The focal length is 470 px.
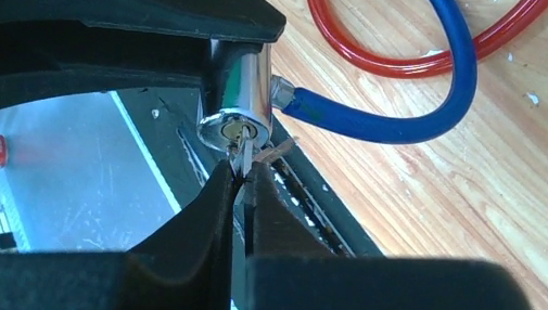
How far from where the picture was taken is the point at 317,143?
35.1cm

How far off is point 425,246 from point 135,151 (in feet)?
1.082

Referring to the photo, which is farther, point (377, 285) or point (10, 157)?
point (10, 157)

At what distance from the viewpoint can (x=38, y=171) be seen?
0.688 metres

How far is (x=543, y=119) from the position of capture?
25.1cm

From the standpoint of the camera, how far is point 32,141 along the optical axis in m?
0.700

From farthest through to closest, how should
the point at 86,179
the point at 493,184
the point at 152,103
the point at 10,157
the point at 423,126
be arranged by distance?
the point at 10,157
the point at 86,179
the point at 152,103
the point at 493,184
the point at 423,126

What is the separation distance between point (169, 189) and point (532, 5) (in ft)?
1.148

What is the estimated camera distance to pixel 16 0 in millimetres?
108

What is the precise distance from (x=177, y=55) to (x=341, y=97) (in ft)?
0.617

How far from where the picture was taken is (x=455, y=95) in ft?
0.769

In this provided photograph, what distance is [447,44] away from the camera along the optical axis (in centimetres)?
28.0

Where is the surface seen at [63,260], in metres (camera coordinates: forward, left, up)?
(0.034, 0.015, -0.008)

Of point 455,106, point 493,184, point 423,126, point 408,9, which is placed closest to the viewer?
point 423,126

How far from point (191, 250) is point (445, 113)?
0.174 metres

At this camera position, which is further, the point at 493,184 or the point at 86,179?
the point at 86,179

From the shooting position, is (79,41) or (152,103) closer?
(79,41)

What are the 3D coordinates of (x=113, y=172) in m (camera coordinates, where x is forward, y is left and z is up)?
(0.543, 0.187, -0.020)

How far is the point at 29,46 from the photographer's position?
137mm

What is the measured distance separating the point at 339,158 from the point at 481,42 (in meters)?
0.125

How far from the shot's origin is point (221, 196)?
0.109 meters

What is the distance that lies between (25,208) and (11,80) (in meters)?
0.680

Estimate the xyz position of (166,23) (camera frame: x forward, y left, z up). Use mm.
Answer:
(136, 32, 40)
